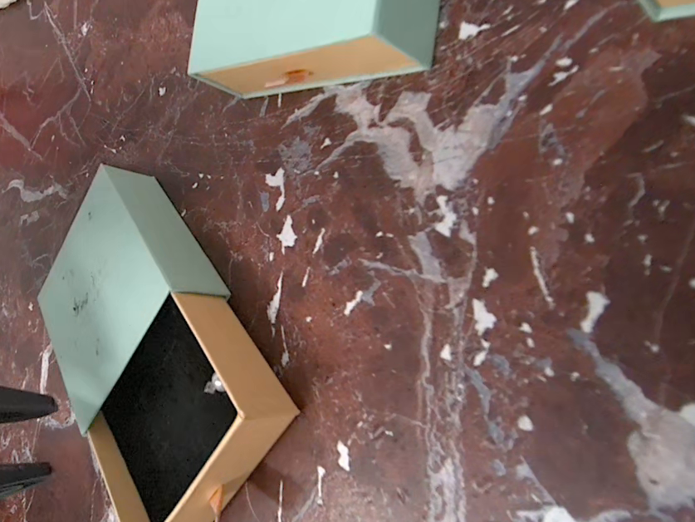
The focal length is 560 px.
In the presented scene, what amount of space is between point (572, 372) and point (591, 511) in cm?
3.2

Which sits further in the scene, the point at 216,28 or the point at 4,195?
the point at 4,195

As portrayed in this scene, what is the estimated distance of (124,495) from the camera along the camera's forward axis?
24.0 centimetres

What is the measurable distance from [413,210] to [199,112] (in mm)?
132

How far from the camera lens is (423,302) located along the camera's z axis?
0.662ft

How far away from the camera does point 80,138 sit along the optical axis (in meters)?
0.35

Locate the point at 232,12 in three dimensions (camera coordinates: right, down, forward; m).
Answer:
(-0.046, -0.093, 0.217)

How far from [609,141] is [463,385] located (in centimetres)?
7.6

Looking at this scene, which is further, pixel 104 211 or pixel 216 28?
pixel 104 211

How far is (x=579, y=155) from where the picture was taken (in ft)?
0.59

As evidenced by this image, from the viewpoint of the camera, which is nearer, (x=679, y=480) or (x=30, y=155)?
(x=679, y=480)

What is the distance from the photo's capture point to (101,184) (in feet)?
0.86

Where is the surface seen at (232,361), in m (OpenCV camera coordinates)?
(-0.046, 0.036, 0.217)

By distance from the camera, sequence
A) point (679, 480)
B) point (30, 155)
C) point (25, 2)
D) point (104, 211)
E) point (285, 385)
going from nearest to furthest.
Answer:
1. point (679, 480)
2. point (285, 385)
3. point (104, 211)
4. point (30, 155)
5. point (25, 2)

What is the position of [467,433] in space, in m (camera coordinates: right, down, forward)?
(0.032, 0.048, 0.191)

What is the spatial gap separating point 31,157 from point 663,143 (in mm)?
398

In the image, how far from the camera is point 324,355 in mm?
222

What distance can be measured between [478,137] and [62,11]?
0.35 m

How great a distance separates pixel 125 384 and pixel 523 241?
0.18 m

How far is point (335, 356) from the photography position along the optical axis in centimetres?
21.9

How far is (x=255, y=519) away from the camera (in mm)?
232

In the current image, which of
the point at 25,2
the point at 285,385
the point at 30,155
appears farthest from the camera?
the point at 25,2

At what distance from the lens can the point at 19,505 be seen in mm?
349
